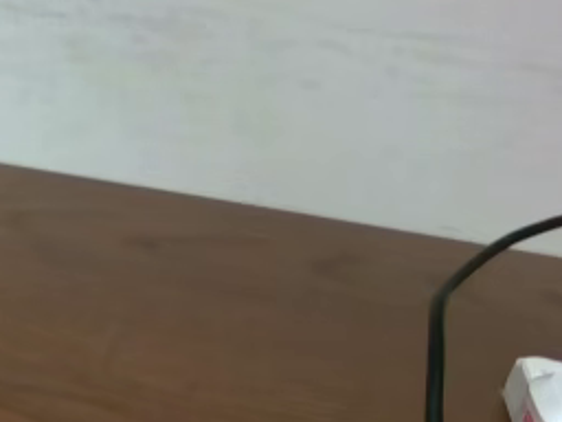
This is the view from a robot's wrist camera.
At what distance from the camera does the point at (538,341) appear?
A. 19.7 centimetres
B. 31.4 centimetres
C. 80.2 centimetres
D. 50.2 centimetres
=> D. 50.2 centimetres
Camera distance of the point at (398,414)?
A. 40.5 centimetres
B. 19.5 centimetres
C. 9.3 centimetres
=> A. 40.5 centimetres
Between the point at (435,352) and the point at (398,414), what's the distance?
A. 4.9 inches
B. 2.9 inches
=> B. 2.9 inches
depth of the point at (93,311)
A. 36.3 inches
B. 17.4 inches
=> B. 17.4 inches
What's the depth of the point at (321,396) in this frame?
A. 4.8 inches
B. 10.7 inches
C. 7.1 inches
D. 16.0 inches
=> D. 16.0 inches
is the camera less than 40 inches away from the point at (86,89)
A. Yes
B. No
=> A. Yes
